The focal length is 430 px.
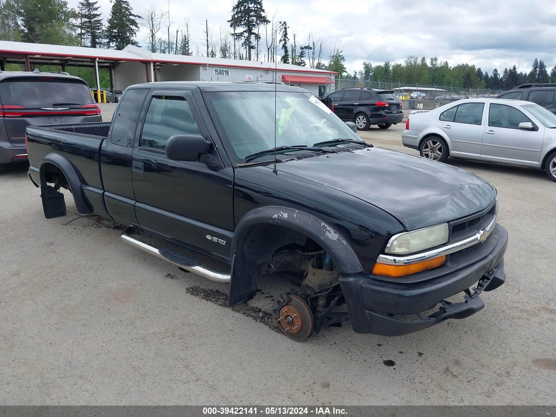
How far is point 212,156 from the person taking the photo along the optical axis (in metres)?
3.35

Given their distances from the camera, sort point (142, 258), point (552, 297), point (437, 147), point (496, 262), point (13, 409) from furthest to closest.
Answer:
point (437, 147) > point (142, 258) > point (552, 297) > point (496, 262) > point (13, 409)

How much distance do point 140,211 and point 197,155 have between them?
46.0 inches

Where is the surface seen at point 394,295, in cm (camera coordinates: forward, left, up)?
(248, -68, -51)

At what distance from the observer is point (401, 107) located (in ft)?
56.7

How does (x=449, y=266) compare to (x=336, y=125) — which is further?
(x=336, y=125)

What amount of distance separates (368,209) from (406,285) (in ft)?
1.65

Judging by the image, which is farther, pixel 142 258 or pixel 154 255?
pixel 142 258

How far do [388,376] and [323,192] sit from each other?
1.30m

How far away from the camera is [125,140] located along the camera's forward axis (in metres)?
4.22

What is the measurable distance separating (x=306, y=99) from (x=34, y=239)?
3729 mm

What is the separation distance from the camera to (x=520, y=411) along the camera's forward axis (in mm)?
2514

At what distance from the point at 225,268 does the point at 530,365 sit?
8.80 ft

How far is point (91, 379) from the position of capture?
2.77m

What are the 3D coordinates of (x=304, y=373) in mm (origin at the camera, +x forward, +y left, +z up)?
(2852, -176, -1102)

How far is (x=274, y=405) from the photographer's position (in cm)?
256

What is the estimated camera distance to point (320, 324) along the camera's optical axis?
3.11 meters

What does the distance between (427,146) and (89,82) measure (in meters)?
62.1

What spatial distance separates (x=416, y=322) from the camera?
8.52ft

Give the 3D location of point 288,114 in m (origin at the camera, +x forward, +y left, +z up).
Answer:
(3.94, -0.10, 0.87)

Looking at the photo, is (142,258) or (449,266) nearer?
(449,266)

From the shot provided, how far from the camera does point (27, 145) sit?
579 centimetres

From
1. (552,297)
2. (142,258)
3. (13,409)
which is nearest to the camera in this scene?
(13,409)
